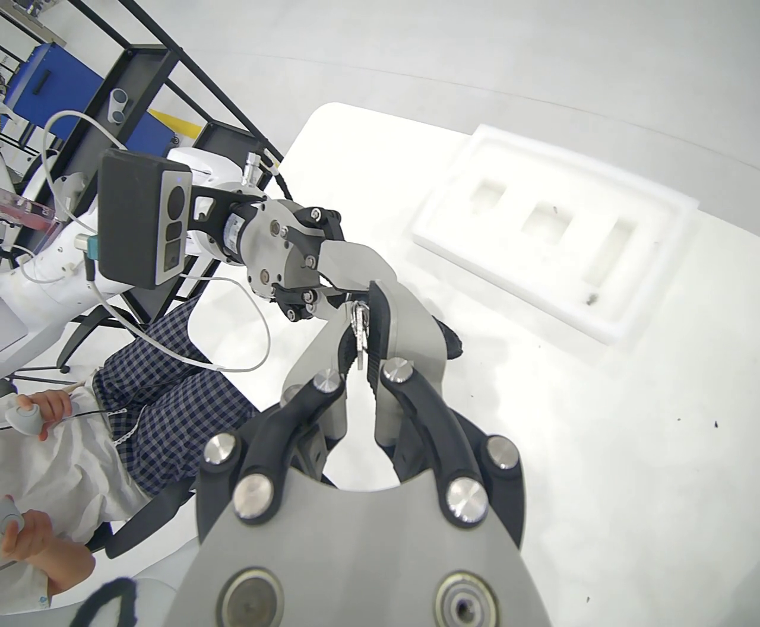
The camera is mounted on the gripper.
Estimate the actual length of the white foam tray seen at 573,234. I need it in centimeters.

Estimated 32.3 centimeters.

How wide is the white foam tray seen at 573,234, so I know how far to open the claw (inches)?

Approximately 8.4 inches.

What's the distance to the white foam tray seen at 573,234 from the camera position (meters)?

I'd estimate 0.369 meters.

